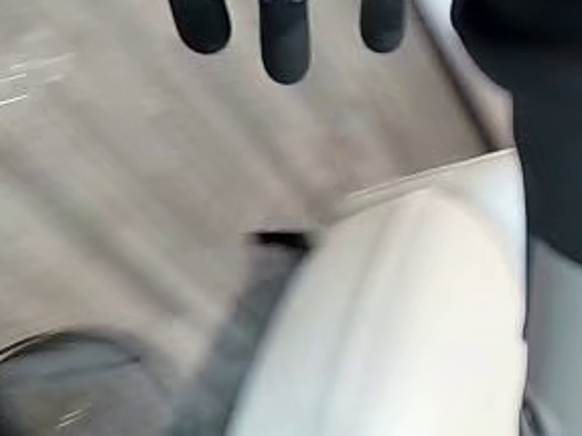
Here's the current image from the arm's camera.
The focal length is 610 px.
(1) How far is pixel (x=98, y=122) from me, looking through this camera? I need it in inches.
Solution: approx. 32.2 inches
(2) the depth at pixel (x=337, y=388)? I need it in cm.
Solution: approx. 61.2 centimeters
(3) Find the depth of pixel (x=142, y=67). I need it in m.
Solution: approx. 0.868 meters
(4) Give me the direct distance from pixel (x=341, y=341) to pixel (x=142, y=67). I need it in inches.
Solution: approx. 18.9 inches
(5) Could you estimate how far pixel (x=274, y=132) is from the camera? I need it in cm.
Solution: approx. 99.3 centimeters
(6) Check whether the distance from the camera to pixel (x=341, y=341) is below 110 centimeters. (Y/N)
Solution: Y
